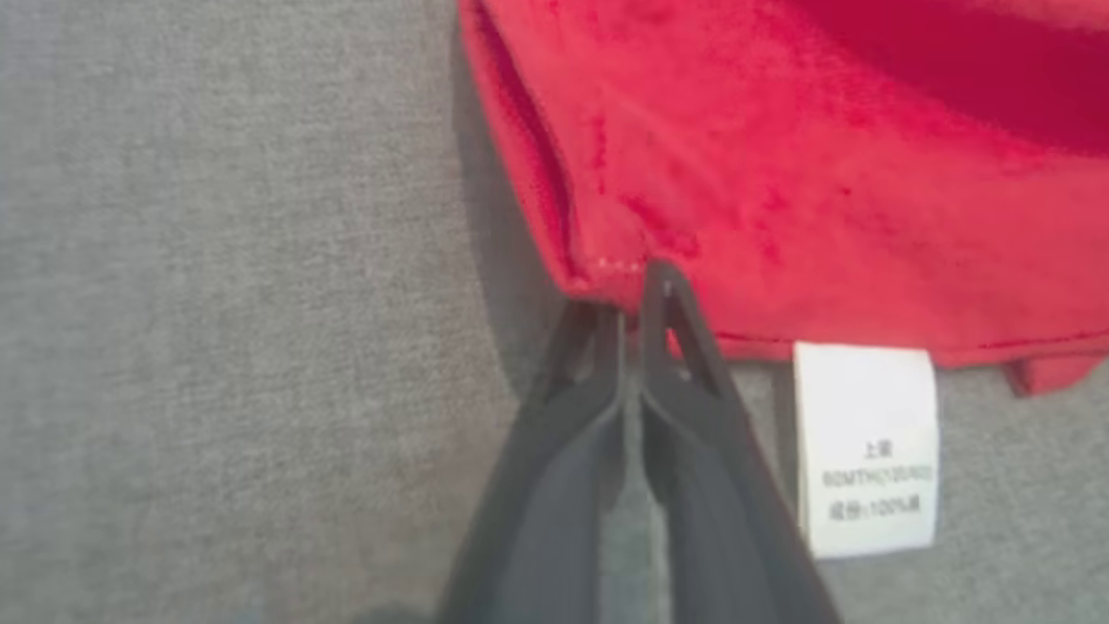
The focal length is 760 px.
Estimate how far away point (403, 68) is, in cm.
13.8
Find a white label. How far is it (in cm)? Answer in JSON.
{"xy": [864, 450], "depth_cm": 12.6}
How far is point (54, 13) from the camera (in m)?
0.124
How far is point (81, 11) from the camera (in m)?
0.126
